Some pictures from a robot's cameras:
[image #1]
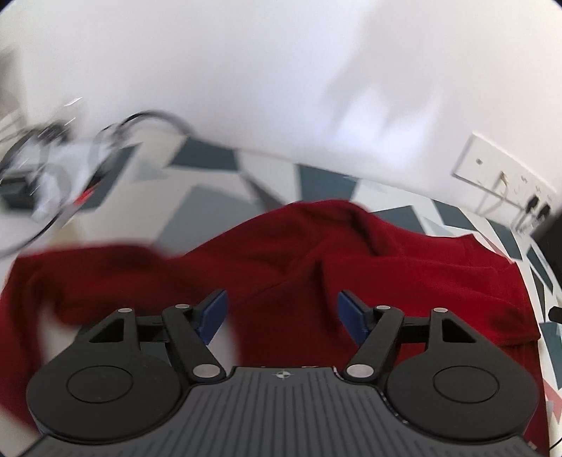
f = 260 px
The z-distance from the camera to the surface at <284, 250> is 25 centimetres.
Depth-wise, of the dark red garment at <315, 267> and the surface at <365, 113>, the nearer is the dark red garment at <315, 267>.
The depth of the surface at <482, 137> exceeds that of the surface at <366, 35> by 7 centimetres.
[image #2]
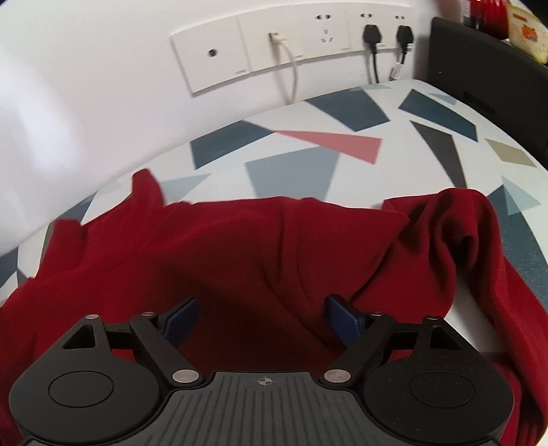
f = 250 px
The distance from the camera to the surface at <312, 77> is 35 centimetres.
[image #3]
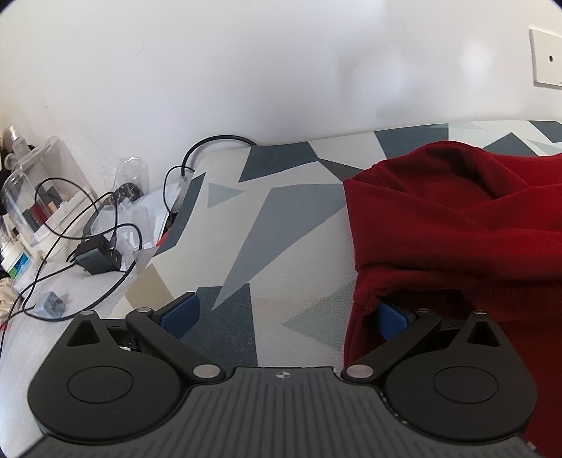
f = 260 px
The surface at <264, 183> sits 32 centimetres from the camera.
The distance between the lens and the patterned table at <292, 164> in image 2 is 27 centimetres.
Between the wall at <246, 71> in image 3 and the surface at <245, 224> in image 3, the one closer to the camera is the surface at <245, 224> in image 3.
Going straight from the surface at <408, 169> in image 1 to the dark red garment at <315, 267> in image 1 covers 29 centimetres.
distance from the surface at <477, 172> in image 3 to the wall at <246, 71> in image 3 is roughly 31 centimetres
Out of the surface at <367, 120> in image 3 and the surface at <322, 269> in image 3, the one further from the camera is the surface at <367, 120> in image 3.
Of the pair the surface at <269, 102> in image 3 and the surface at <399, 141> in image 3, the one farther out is the surface at <269, 102> in image 3.
